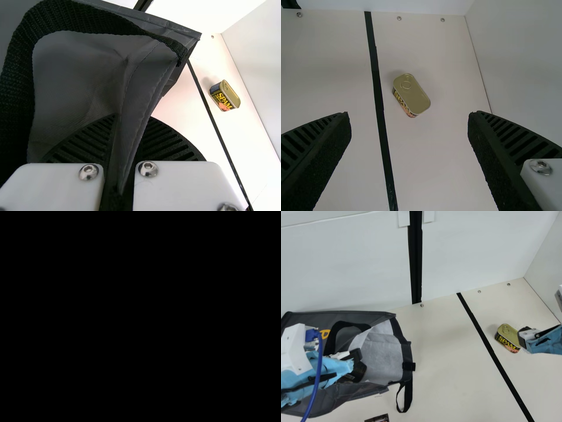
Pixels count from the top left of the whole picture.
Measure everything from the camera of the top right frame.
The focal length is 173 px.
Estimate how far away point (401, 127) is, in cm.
42.1
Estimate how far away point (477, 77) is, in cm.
52.3
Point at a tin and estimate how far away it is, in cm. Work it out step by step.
Pixel: (412, 94)
Endpoints: (397, 77), (422, 113)
Span in pixels = sqrt((422 - 397)^2 + (113 - 77)^2) = 44 px
Actual span: about 10.1 cm
Distance from the camera = focal length * actual span / span in pixels = 173 * 10.1 / 44 = 39.7 cm
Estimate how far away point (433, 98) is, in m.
0.466
